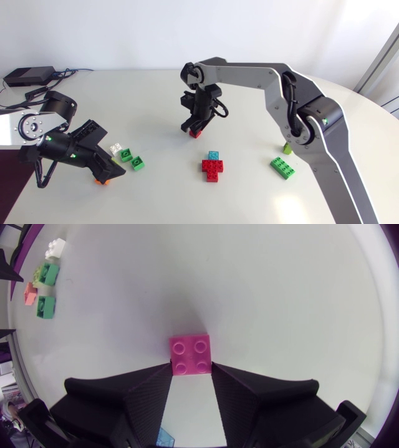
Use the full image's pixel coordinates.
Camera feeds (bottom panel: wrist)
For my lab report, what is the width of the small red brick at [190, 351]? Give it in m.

About 0.033 meters.

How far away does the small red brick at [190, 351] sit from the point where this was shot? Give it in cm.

Roughly 11.6 centimeters from the viewpoint.

